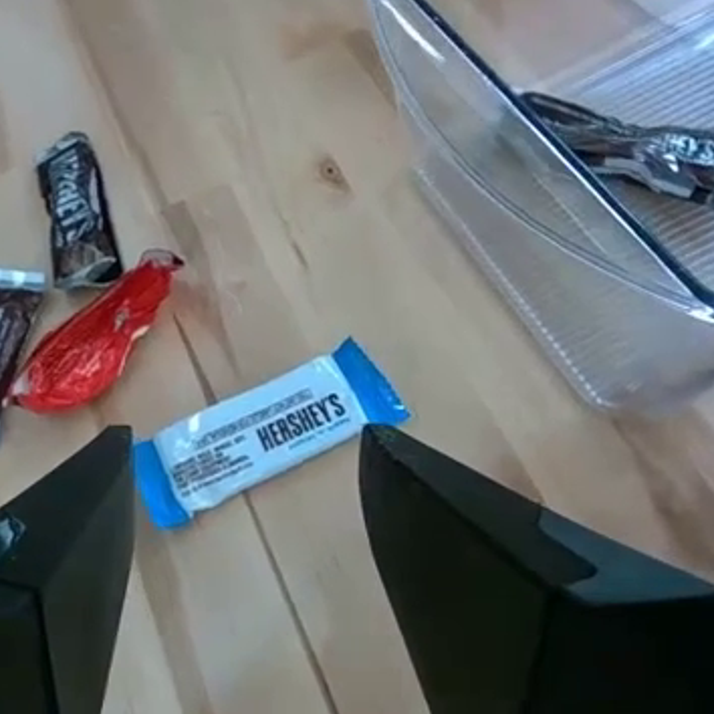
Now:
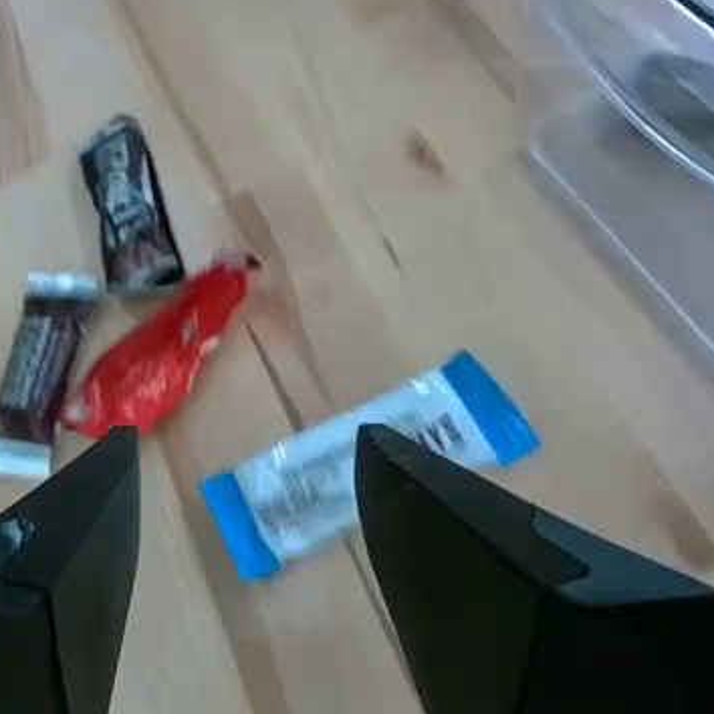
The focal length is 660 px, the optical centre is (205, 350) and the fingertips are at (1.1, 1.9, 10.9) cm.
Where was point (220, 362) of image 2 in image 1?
[148, 345]
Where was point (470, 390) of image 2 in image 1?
[355, 372]
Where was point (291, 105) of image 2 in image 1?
[224, 129]
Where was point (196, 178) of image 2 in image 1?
[138, 189]
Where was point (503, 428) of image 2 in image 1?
[379, 405]
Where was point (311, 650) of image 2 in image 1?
[213, 588]
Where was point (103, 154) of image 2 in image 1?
[56, 166]
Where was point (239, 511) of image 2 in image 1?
[156, 472]
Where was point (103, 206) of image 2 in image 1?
[54, 212]
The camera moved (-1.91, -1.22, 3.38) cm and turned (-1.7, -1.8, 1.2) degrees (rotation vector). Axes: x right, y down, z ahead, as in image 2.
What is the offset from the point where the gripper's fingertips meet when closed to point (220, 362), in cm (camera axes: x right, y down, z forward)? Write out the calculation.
Match in image 1: (148, 345)
Lens distortion: small
With the camera's turn undone = (148, 345) rotated by (1.7, 1.8, -1.2) degrees = (169, 326)
Disparity in x = 169 − 220 = -51 px
Pixels from centre = 169 − 205 = -36 px
Depth = (focal length × move right − pixels from centre × move ahead) / disparity = (660 × (-1.91) − (-36) × 3.38) / (-51) = (-1260.6 − (-121.68)) / (-51) = -1138.92 / (-51) = 22.3 cm
Right of the camera = (x − centre x) × depth / focal length = (220 − 205) × 22.3 / 660 = 0.5 cm
Down from the camera = (y − centre y) × depth / focal length = (362 − 350) × 22.3 / 660 = 0.4 cm
From the fingertips = (right, down, depth) − fingertips = (0.5, 0.4, 22.3) − (1.1, 1.9, 10.9) = (-0.6, -1.5, 11.4) cm
Would closing now pinch that exact spot? no
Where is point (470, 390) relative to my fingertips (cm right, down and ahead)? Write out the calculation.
Match in image 1: (355, 372)
Lens distortion: small
With the camera's turn undone = (355, 372) rotated by (1.7, 1.8, -1.2) degrees = (377, 349)
Disparity in x = 377 − 470 = -93 px
Pixels from centre = 377 − 205 = 172 px
Depth = (focal length × move right − pixels from centre × move ahead) / disparity = (660 × (-1.91) − 172 × 3.38) / (-93) = (-1260.6 − 581.36) / (-93) = -1841.96 / (-93) = 19.8 cm
Right of the camera = (x − centre x) × depth / focal length = (470 − 205) × 19.8 / 660 = 8.0 cm
Down from the camera = (y − centre y) × depth / focal length = (390 − 350) × 19.8 / 660 = 1.2 cm
From the fingertips = (right, down, depth) − fingertips = (8.0, 1.2, 19.8) − (1.1, 1.9, 10.9) = (6.9, -0.7, 8.9) cm
Would closing now pinch that exact spot? no
